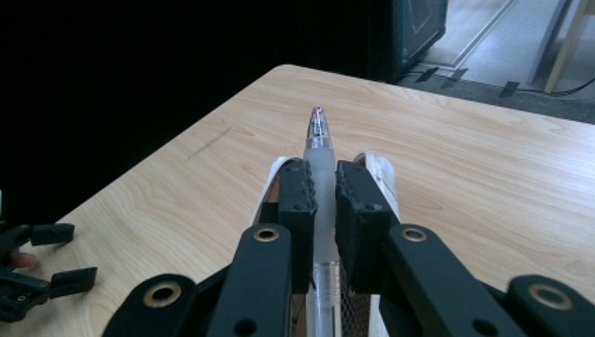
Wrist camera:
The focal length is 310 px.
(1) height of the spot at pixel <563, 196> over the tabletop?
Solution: 0mm
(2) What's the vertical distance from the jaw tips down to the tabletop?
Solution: 178mm
